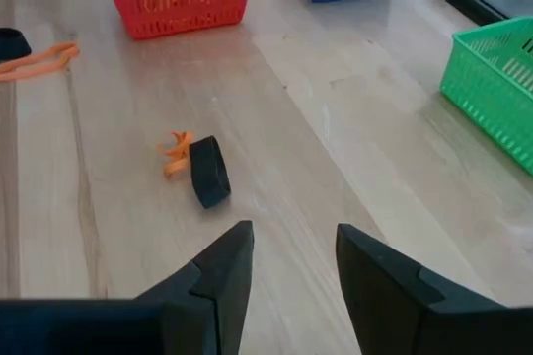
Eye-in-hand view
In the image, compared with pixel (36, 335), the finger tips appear higher.
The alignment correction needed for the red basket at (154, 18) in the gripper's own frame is 12.8 centimeters to the left and 9.6 centimeters up.
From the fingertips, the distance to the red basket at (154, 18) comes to 31.3 centimeters.
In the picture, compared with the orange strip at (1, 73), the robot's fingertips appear lower.
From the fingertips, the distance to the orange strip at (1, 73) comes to 33.9 centimeters.
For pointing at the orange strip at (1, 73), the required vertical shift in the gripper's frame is up.
